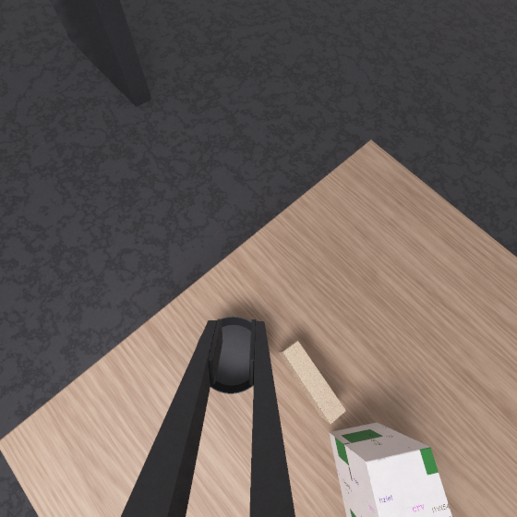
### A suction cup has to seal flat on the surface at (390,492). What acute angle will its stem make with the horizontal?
90°

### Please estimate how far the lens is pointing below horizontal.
69°

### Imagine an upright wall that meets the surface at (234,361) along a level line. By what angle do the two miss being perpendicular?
0°

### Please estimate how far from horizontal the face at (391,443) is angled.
90°

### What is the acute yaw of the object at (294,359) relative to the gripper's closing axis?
55°

